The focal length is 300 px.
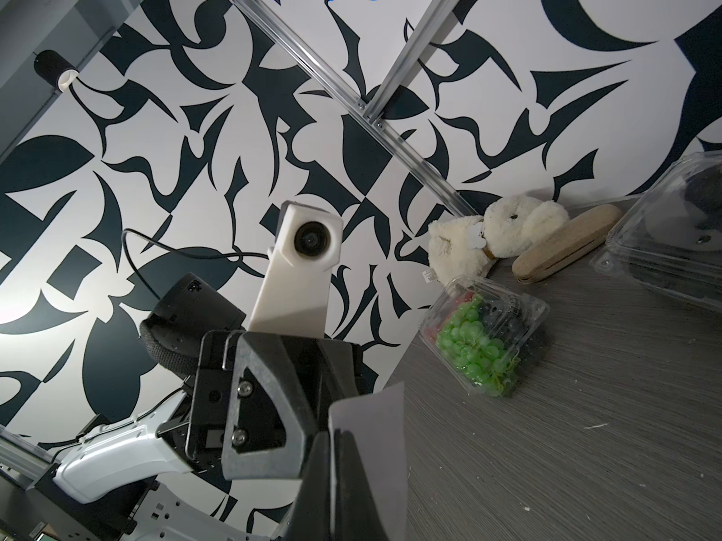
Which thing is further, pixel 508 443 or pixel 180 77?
pixel 180 77

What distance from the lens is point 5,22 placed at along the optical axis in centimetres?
135.5

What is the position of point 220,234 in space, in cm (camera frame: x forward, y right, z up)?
(67.4, -32.7, 7.7)

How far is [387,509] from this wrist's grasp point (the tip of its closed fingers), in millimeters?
25

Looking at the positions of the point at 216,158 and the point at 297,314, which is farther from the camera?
the point at 216,158

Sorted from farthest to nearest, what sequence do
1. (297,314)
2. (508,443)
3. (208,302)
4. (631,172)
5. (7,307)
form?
(7,307), (631,172), (508,443), (208,302), (297,314)

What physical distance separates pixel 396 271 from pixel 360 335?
183 millimetres

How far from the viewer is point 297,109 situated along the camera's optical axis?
28.39 inches

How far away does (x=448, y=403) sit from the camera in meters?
0.54

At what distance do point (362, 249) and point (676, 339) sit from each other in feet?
1.84

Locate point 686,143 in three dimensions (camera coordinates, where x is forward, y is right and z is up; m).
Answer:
(0.438, 0.427, 0.156)

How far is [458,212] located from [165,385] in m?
0.82

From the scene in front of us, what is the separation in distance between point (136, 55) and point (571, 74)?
81.1cm

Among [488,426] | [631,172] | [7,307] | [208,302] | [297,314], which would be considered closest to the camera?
[297,314]

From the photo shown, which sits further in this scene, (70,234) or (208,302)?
(70,234)

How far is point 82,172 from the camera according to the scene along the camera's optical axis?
58.8 centimetres

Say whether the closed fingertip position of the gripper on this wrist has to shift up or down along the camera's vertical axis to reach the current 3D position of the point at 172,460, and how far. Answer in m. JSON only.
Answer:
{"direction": "down", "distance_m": 0.122}

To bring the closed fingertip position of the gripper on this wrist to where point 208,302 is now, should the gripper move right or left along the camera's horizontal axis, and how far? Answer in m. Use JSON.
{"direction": "left", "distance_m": 0.114}

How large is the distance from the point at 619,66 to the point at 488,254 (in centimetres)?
31.9

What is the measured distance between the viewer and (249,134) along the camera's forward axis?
688mm

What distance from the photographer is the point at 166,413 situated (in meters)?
0.29

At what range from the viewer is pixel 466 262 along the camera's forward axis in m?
0.65

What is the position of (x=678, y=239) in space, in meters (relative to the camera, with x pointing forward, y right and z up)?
(0.323, 0.309, 0.029)

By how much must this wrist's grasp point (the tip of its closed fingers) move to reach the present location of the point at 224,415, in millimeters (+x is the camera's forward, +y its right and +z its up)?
(69, -70, -25)

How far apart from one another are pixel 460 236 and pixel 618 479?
43.2cm

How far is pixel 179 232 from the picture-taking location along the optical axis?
647 mm

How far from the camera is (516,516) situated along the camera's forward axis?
359mm
